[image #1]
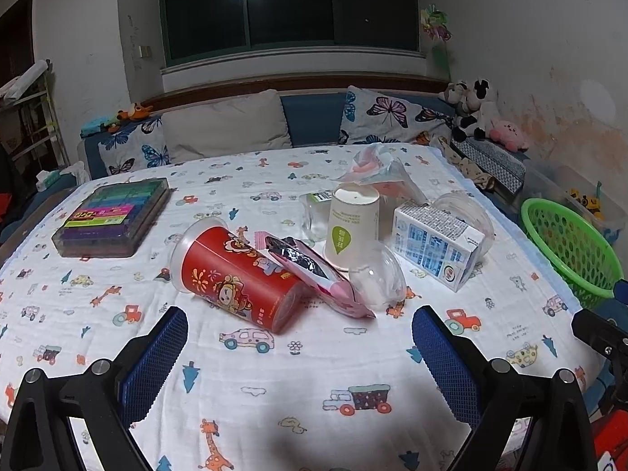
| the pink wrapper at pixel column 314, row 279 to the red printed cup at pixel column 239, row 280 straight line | 2.6 inches |
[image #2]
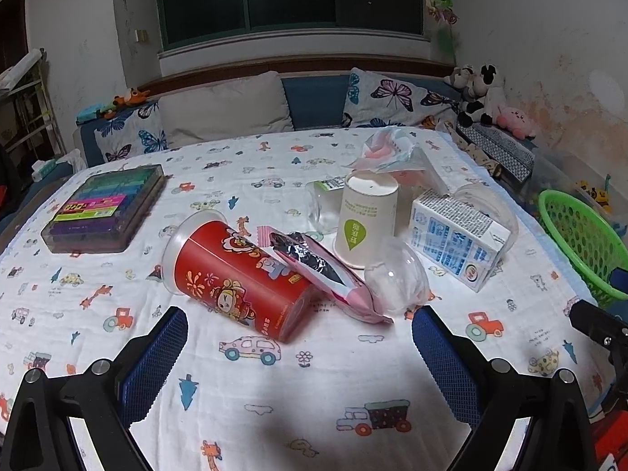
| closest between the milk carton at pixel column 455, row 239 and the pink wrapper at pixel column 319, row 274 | the pink wrapper |
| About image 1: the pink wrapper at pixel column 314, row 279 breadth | 1.0 inches |
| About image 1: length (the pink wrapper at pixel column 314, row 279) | 5.1 inches |
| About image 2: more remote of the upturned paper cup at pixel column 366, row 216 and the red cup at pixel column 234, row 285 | the upturned paper cup |
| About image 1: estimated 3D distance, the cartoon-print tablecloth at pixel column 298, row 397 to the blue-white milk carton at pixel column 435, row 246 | 8.2 inches |
